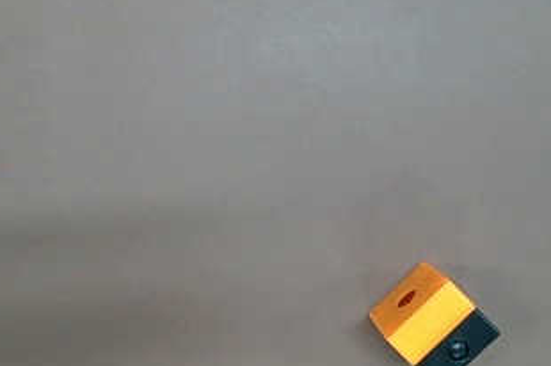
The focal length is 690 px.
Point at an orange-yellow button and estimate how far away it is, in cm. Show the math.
Position in the image: (423, 308)
Endpoints: (389, 343), (451, 281)
Apparent span = √((451 − 389)² + (343 − 281)²) = 88 px
Real span ≈ 7.1 cm
Distance = focal length × real span ÷ apparent span = 690 × 7.1 ÷ 88 = 55.7 cm
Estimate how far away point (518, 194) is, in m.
0.621
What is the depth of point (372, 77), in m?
0.608
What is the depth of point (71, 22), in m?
0.604
